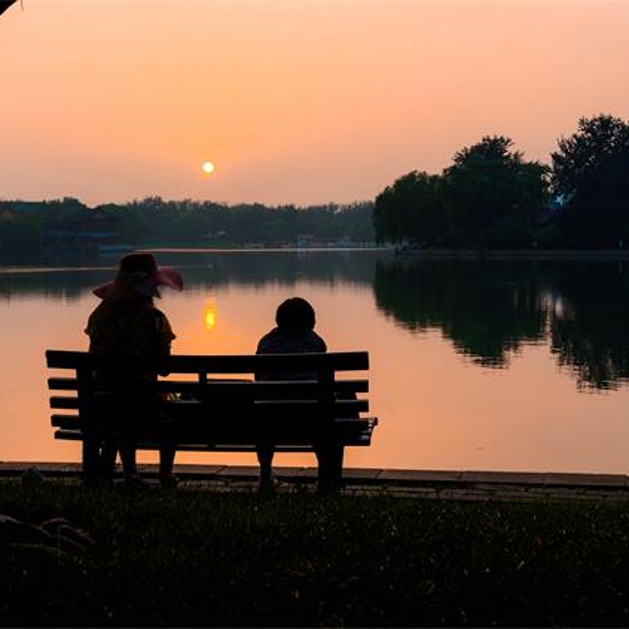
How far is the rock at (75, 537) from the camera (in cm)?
484.8
